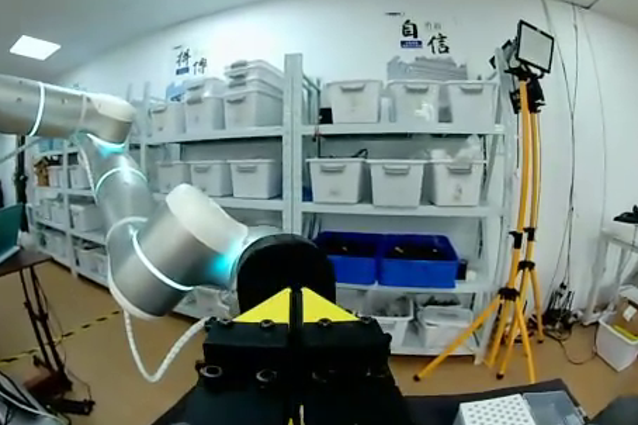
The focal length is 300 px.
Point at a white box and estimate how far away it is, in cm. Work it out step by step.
Pixel: (396, 179)
Opposite edges: (396, 159), (396, 206)
Size in the image = 206 − 159 = 47 px
Actual size ≈ 23.1 cm
Distance = focal length × actual size / size in the image = 300 × 23.1 / 47 = 147.4 cm
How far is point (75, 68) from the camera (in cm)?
317.8
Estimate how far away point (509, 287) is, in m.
1.140
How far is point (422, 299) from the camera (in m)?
1.785
